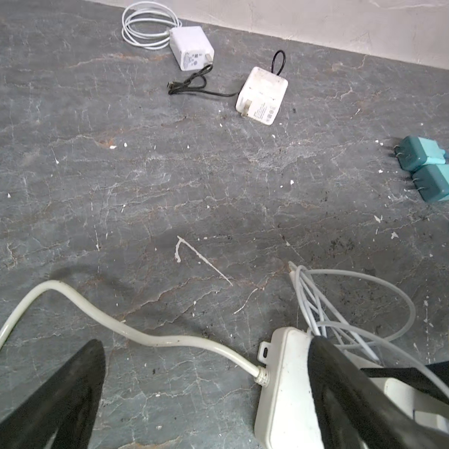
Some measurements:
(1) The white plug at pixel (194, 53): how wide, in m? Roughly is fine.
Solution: about 0.05 meters
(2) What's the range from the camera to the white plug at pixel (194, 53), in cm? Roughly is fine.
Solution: about 35 centimeters
